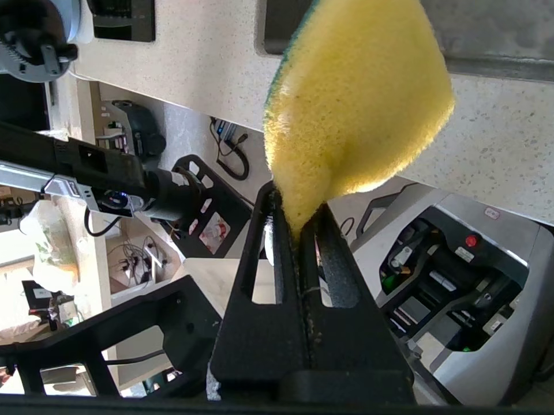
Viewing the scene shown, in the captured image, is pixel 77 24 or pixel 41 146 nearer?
pixel 41 146

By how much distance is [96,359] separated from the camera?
0.286 m

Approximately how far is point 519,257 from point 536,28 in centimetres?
69.3

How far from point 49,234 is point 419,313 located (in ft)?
4.667

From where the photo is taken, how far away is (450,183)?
34.0 centimetres

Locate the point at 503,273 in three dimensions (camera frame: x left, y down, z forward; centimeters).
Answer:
(-56.2, 16.4, 95.5)

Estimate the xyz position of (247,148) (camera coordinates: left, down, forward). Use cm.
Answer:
(15.7, -30.1, 190.9)

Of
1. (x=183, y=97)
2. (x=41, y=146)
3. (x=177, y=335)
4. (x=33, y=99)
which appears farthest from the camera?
(x=33, y=99)

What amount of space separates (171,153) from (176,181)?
1.864m

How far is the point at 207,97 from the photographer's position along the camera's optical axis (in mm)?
588

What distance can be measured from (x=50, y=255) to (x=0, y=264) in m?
1.927

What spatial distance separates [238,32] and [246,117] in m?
0.114

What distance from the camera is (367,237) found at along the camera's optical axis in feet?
3.807

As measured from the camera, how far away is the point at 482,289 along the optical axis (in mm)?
993

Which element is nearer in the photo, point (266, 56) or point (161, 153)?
point (266, 56)

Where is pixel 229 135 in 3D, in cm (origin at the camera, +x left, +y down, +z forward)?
(25.3, -38.3, 195.6)

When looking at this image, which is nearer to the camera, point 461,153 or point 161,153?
point 461,153

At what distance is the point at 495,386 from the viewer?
0.955 metres

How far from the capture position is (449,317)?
1126 millimetres

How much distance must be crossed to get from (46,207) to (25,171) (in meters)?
1.345

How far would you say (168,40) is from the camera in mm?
640

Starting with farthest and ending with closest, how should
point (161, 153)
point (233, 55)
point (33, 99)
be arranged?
point (161, 153), point (33, 99), point (233, 55)

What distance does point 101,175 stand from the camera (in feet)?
1.624
